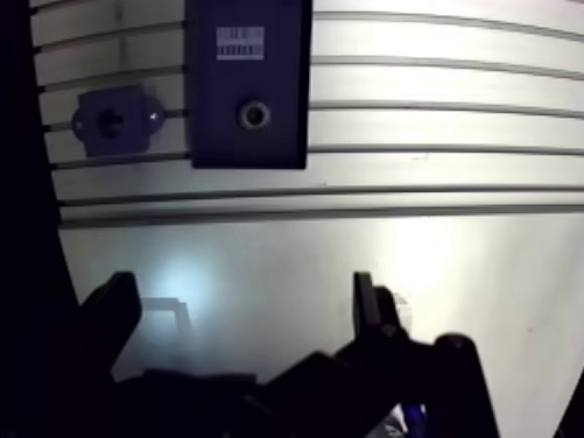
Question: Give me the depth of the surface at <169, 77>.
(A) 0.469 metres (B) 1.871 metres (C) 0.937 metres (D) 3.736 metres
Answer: A

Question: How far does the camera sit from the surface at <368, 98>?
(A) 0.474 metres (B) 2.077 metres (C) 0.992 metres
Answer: A

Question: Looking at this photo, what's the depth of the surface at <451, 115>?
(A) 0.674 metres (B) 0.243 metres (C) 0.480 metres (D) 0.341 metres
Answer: C

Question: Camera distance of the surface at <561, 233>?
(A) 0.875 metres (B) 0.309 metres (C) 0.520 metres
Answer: C

